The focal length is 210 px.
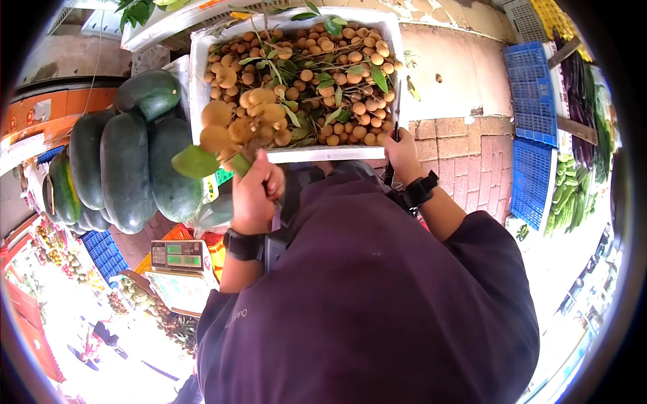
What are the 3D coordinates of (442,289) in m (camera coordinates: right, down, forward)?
(0.095, 0.064, 0.117)

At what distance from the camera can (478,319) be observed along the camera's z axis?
8.7 centimetres

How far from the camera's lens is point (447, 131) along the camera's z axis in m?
0.860

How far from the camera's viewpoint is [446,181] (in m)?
0.979

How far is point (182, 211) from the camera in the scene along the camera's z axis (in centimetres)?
44.6

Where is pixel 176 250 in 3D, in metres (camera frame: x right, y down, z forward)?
(-0.470, 0.175, 0.600)

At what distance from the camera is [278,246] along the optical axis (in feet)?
0.746

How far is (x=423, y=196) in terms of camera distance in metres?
0.275

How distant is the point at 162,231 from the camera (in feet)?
3.699

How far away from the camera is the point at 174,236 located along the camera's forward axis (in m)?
0.776

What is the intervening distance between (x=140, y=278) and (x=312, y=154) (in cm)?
120.4

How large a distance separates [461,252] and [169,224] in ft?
4.809

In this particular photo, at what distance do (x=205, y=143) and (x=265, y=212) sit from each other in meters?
0.117

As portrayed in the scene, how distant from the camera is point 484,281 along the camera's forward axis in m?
0.127

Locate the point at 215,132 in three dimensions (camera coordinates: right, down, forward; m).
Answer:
(-0.078, -0.056, 0.153)
